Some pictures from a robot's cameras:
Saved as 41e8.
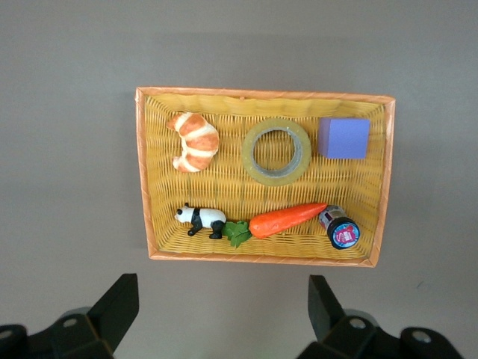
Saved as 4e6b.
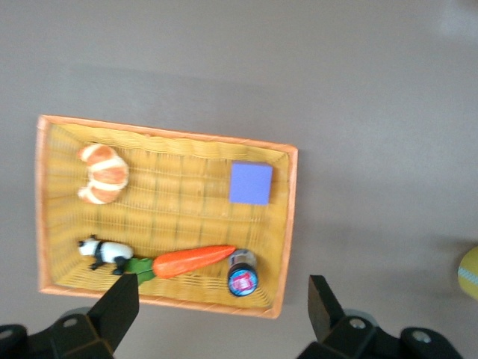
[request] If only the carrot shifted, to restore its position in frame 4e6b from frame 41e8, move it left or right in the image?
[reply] Left
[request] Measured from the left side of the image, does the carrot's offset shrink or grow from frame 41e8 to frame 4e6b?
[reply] Shrink
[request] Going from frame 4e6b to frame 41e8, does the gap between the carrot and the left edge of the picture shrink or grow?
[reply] Grow
